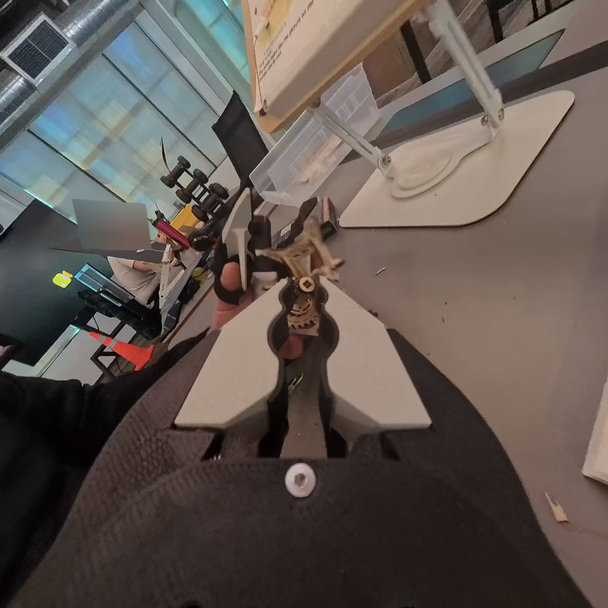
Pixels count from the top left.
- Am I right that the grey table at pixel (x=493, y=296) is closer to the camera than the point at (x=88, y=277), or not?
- Yes
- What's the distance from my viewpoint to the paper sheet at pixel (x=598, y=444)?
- Approximately 11.2 centimeters
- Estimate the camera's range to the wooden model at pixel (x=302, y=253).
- Approximately 16.6 centimeters
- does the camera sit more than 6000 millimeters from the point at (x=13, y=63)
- No
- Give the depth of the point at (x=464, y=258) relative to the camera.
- Approximately 21.2 centimeters
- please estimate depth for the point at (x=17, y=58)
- Approximately 280.6 centimeters
